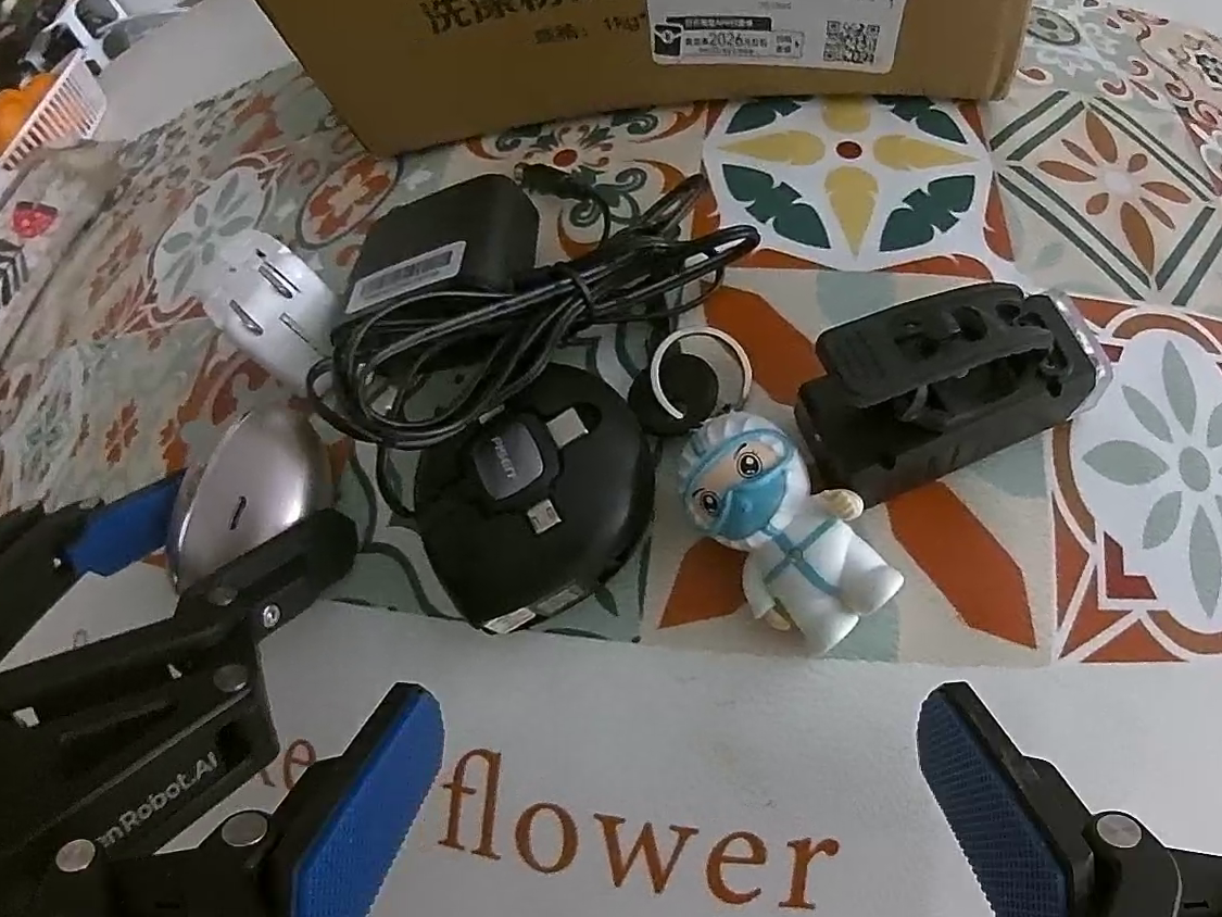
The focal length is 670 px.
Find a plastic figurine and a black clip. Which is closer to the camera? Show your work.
Plastic figurine: pixel (809, 573), depth ≈ 12.6 cm
Black clip: pixel (942, 347), depth ≈ 10.5 cm
Depths: 10.5 < 12.6
Closer to the camera: black clip
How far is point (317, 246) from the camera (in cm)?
21.0
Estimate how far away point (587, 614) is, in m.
0.15
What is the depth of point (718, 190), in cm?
18.3
